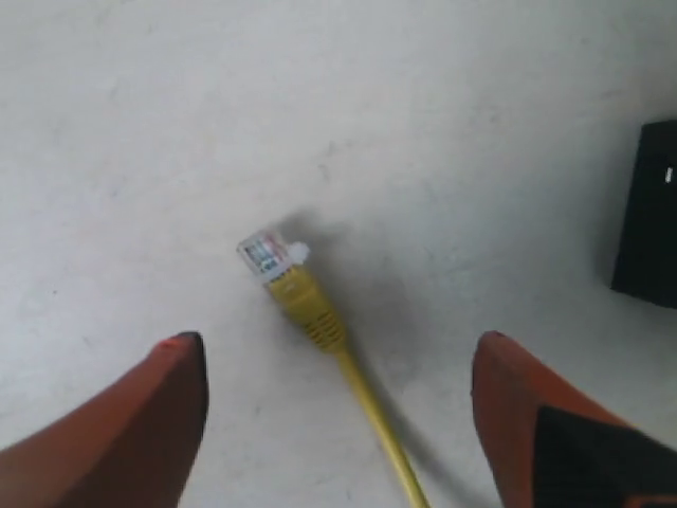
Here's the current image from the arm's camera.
- Distance to the spot at (x=381, y=210) exceeds distance to the spot at (x=651, y=471) by how much, in centimeters?
- around 8.4 cm
- What's the camera depth reading for the spot at (x=366, y=316), in centimeters?
- around 15.4 cm
- What distance separates the spot at (x=391, y=432) from the camera, in centimeters?
- around 15.3 cm
- Kindly provide the distance between the spot at (x=651, y=471) and the spot at (x=381, y=210). Answer in centimeters.
- around 9.6 cm
